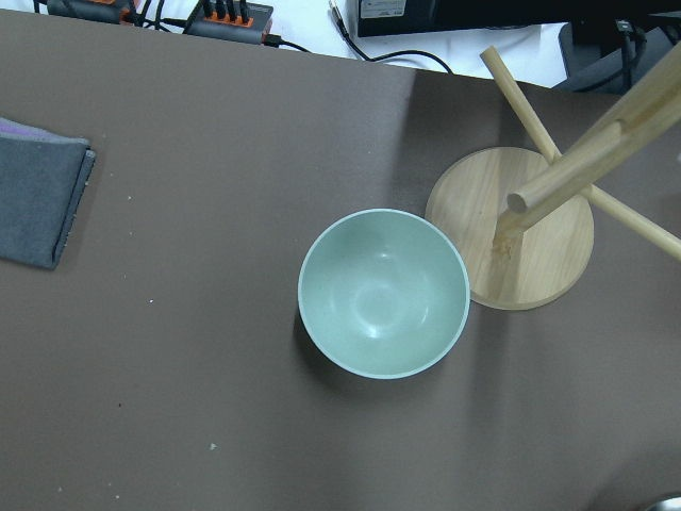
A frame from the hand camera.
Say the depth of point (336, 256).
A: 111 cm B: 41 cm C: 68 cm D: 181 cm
B
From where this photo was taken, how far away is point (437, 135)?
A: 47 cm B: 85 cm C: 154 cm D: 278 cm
A
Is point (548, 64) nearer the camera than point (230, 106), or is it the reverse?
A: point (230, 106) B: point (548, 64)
A
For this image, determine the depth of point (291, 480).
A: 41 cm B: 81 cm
A
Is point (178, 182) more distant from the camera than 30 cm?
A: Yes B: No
A
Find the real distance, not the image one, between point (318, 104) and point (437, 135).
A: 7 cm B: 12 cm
B
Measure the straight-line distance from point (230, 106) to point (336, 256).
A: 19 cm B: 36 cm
A
